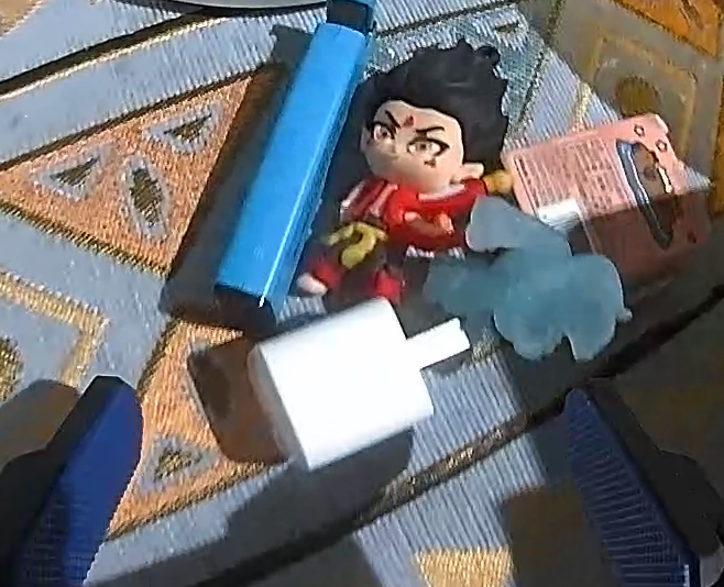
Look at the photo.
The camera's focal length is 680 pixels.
Q1. The blue bar @ (295, 162) closer than 19 centimeters to the lens?
A1. yes

Q2. Which object lies further away from the lens, the pale blue toy @ (531, 294) or the pink box @ (609, 184)? Reply in plain English.
A2. I'd go with the pink box.

Q3. Of the two, the red-suited figurine @ (410, 178) and point (61, 457), which is closest to the camera? Reply in plain English.
A3. Closer: point (61, 457)

Q4. How far away does the white charger block @ (344, 395) sit from the point where this was shot? Reply in plain English.
A4. I'd estimate 12.9 centimeters.

